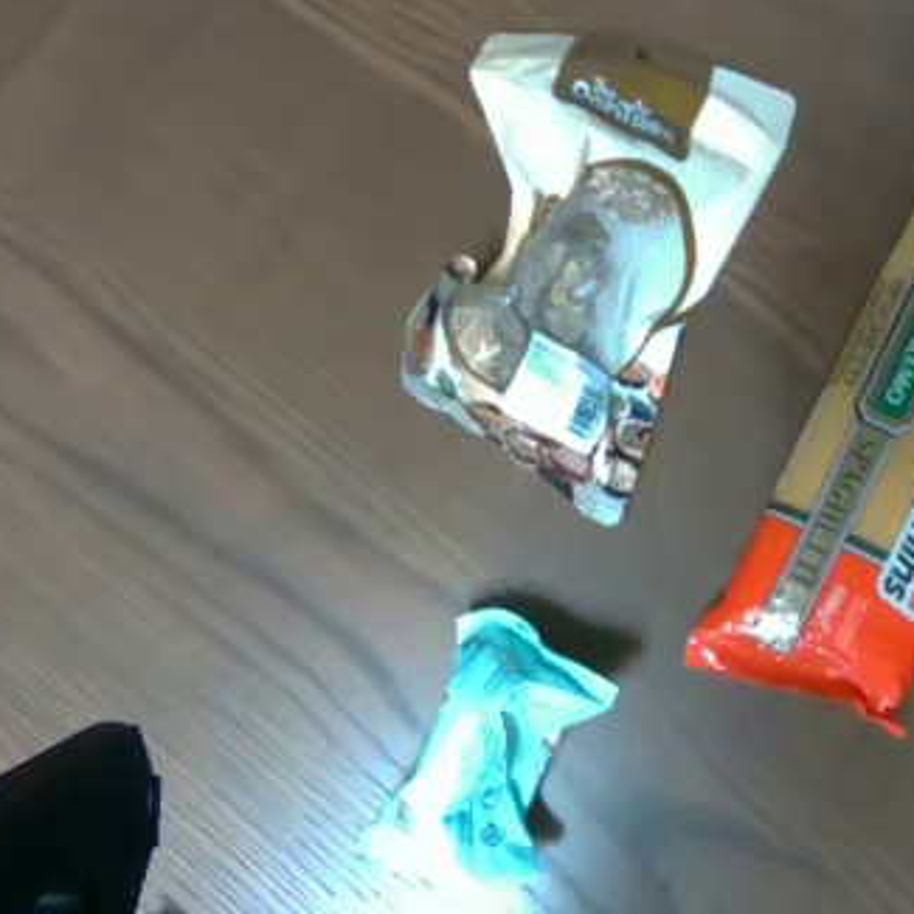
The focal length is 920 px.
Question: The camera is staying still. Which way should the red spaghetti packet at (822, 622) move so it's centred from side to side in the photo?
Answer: Left

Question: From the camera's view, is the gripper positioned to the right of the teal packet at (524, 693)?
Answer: Yes

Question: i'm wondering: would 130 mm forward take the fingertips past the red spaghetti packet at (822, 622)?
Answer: No

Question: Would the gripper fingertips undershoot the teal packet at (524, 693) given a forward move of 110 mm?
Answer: Yes

